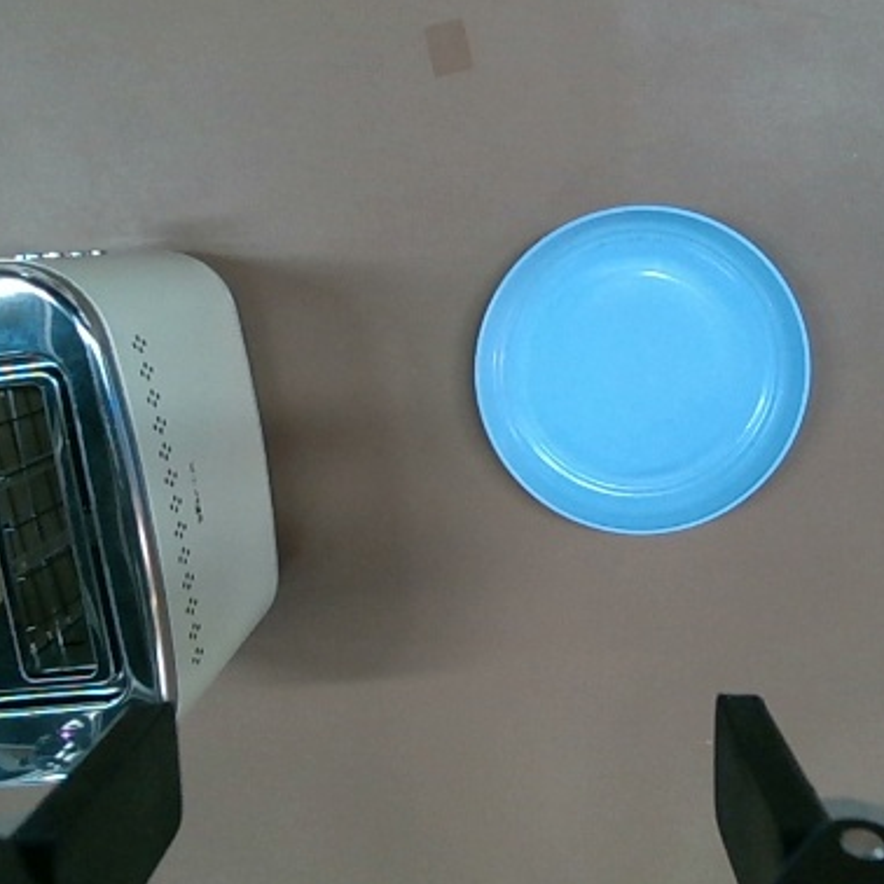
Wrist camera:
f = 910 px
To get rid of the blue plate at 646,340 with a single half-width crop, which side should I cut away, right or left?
Right
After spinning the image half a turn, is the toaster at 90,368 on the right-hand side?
Yes
